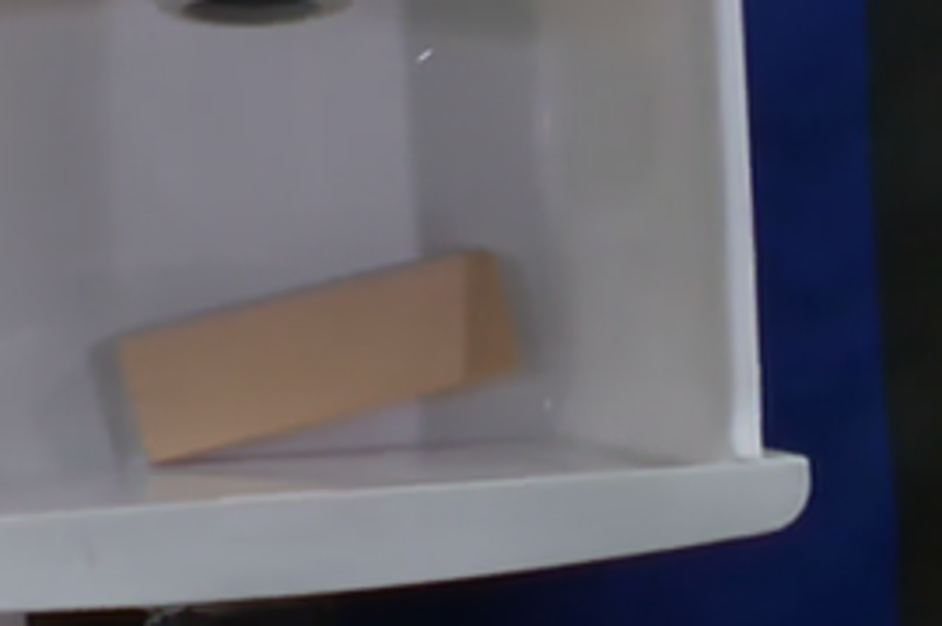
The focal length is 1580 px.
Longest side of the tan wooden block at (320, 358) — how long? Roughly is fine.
Approx. 81 mm.
